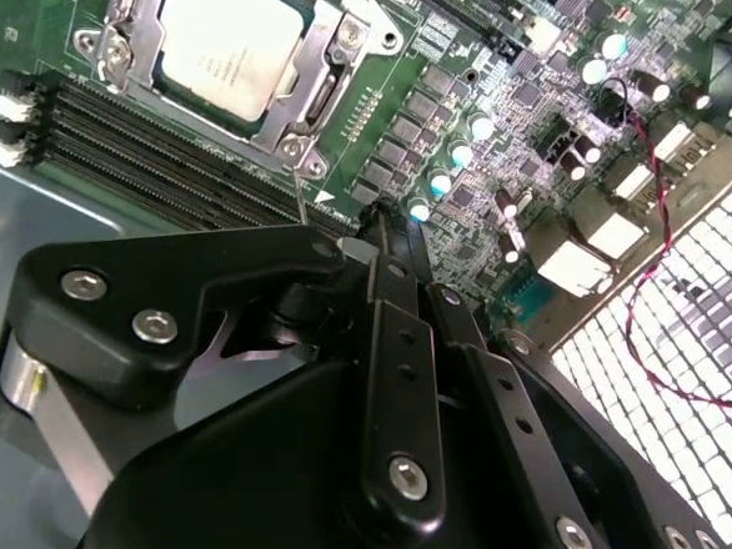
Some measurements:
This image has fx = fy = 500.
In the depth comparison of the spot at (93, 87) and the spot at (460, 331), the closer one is the spot at (460, 331).
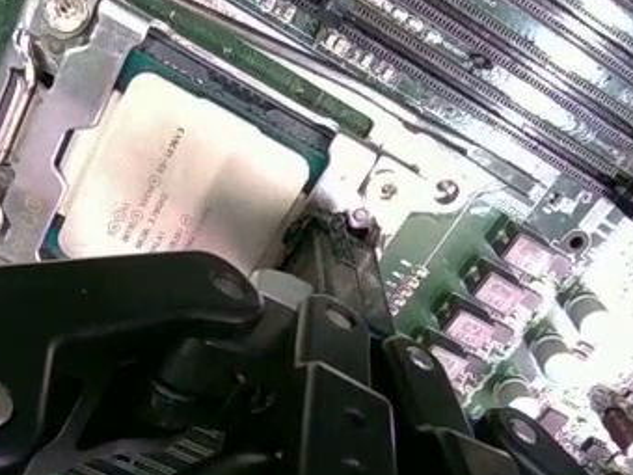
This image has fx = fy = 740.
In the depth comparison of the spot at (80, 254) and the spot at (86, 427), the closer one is the spot at (86, 427).
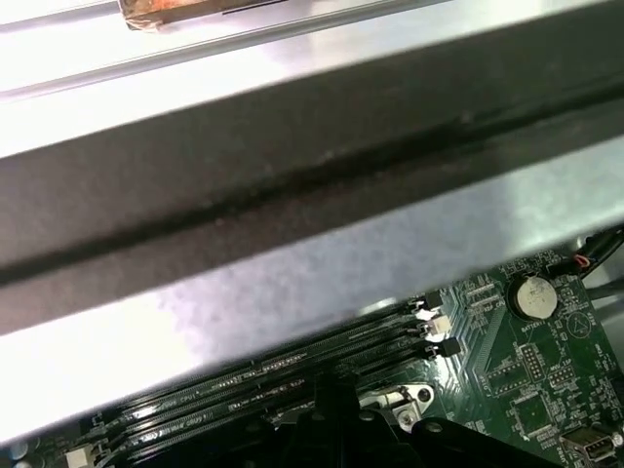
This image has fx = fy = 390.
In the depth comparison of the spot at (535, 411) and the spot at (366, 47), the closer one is the spot at (535, 411).
